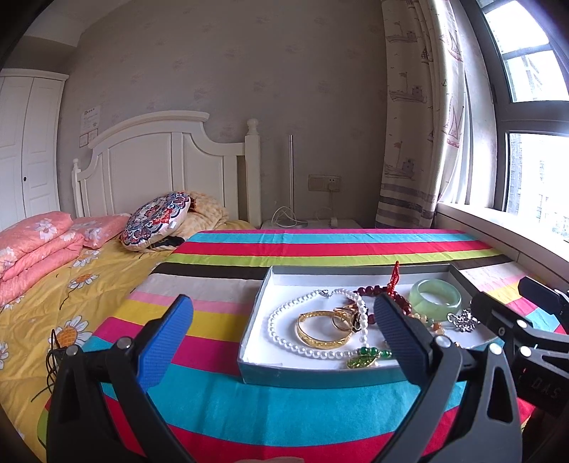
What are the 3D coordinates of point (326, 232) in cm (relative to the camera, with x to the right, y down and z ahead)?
(10.7, -0.7, 55.2)

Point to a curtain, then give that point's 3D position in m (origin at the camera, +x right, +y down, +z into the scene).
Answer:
(416,142), at (0.579, -0.401, 0.776)

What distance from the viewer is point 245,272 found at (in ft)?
1.166

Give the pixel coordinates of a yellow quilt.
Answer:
[53, 303]

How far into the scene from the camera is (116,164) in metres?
1.097

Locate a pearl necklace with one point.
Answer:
(283,341)

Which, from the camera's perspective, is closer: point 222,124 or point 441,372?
point 441,372

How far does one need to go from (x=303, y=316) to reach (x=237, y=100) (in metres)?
1.198

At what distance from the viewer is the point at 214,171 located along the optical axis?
3.690 feet

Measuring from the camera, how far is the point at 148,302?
260mm

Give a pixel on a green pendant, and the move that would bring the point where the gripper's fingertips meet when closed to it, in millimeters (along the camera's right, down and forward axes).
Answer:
[363,360], offset (71, 78, 35)

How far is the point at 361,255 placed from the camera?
411mm

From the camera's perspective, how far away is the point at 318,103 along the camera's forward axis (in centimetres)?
104.5

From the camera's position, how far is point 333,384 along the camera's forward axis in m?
0.146

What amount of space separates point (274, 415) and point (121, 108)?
176.2cm

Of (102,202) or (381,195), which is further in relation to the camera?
(102,202)

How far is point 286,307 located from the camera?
0.255 metres

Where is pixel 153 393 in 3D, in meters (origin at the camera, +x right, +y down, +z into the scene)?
(-0.115, 0.139, 0.130)

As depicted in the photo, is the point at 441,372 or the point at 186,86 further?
the point at 186,86

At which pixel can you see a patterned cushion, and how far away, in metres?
(157, 217), 0.785 metres

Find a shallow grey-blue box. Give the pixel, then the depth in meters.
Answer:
(259, 300), 0.235 meters

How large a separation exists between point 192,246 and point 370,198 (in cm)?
104.2

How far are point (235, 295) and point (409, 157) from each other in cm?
91.1
